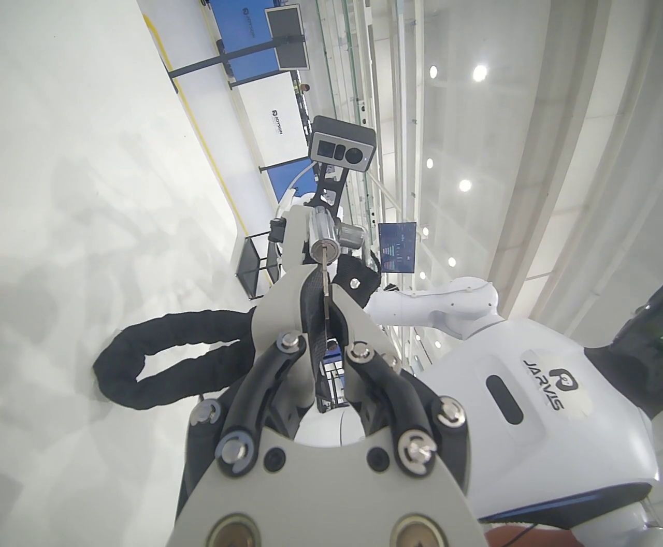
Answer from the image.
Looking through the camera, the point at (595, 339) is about 3.38m away.
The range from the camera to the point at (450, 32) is 3.54m.
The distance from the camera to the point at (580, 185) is 3.45m.
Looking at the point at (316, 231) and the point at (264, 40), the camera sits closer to the point at (316, 231).
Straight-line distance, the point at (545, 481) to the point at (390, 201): 6.00m.
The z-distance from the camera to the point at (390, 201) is 5.73m.
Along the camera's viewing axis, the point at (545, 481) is 0.27m out.
